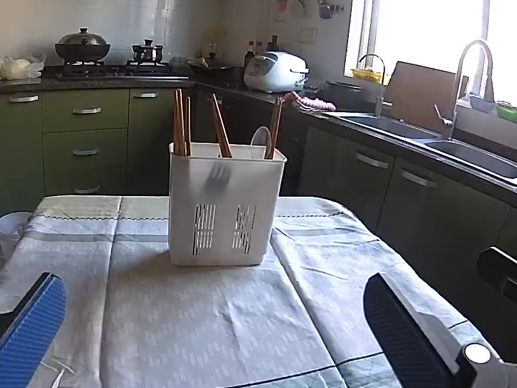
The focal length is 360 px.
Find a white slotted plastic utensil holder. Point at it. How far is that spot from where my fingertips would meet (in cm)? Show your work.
Where the fingertips would meet: pixel (212, 271), depth ≈ 13.1 cm
White slotted plastic utensil holder: pixel (221, 204), depth ≈ 45.3 cm
Forward = object depth - fingertip depth = 45.3 - 13.1 = 32.2 cm
Right of the fingertips ≈ 1.0 cm
Down from the fingertips ≈ -0.1 cm
Straight-line distance = √(forward² + right² + down²) = √(32.2² + 1.0² + (-0.1)²) = 32.2 cm
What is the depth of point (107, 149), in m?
1.891
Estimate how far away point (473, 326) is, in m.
0.368
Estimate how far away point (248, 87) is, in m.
1.859
